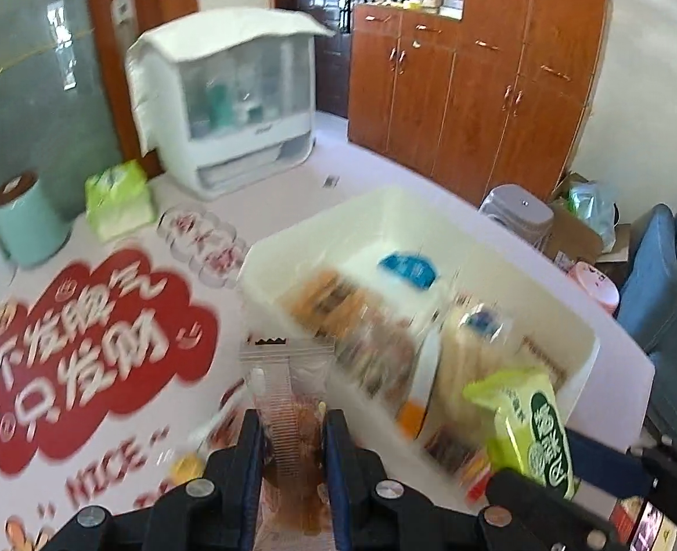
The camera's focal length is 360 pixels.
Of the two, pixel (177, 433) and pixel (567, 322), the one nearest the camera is pixel (177, 433).
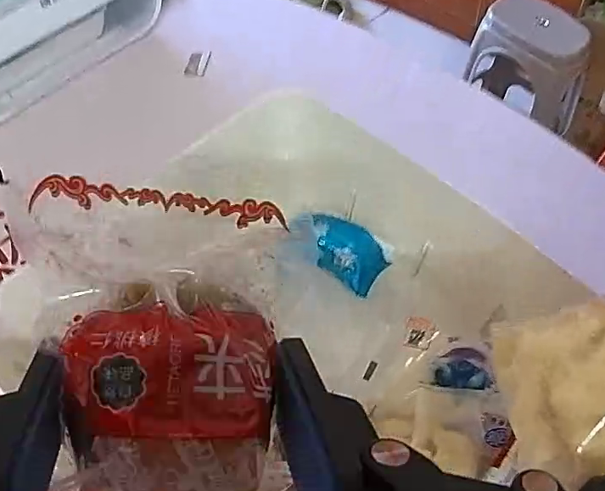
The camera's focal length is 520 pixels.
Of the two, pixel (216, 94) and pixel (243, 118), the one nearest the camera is pixel (243, 118).
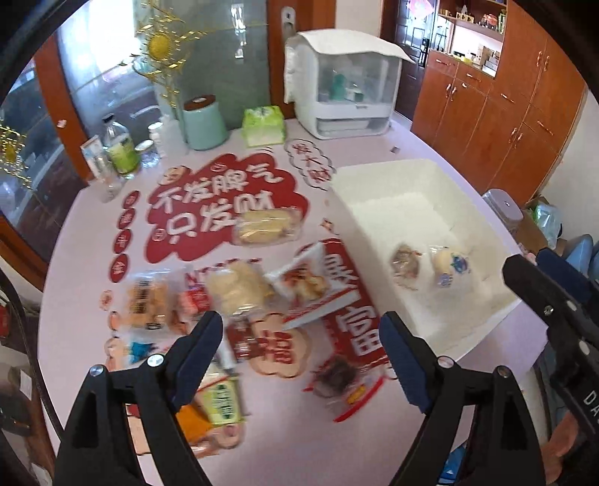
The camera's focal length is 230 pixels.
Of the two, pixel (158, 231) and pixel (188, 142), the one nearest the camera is pixel (158, 231).
